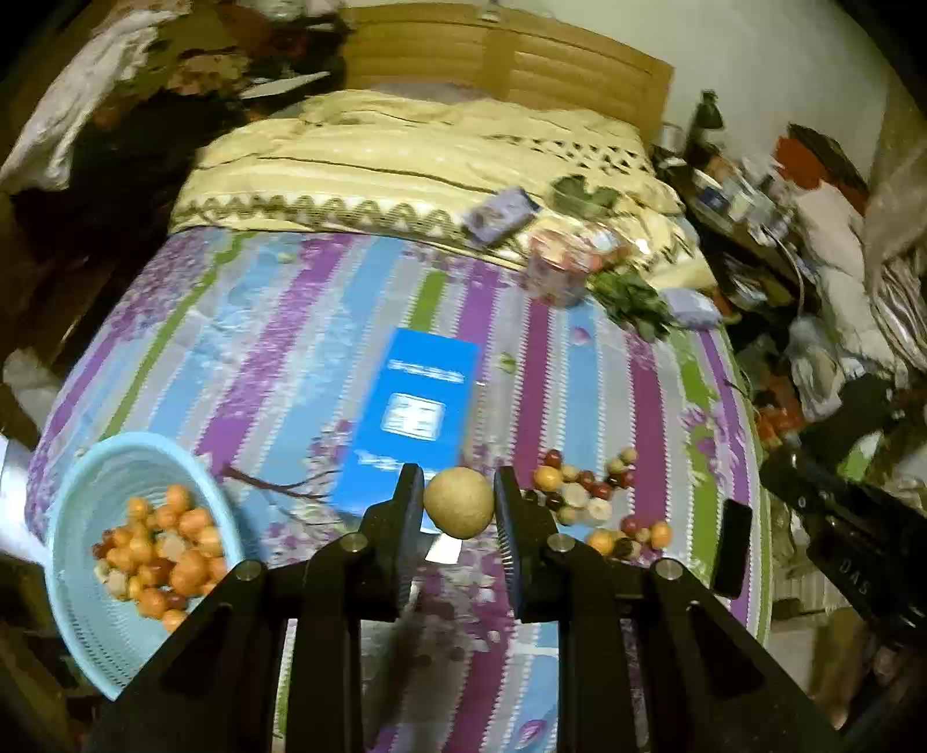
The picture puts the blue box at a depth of 273 mm.
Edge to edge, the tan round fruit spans 23 mm.
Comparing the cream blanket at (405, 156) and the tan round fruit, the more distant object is the cream blanket.
